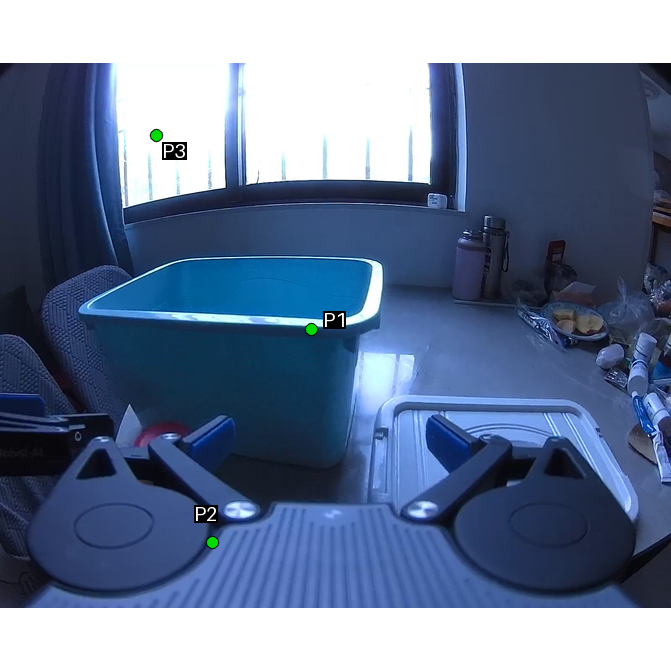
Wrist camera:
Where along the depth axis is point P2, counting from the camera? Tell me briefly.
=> Estimated at 44 millimetres.
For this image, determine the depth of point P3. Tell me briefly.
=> Roughly 871 millimetres from the viewpoint.
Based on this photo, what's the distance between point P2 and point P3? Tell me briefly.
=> Roughly 1362 millimetres in a straight line.
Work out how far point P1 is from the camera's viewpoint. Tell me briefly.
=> About 204 millimetres.
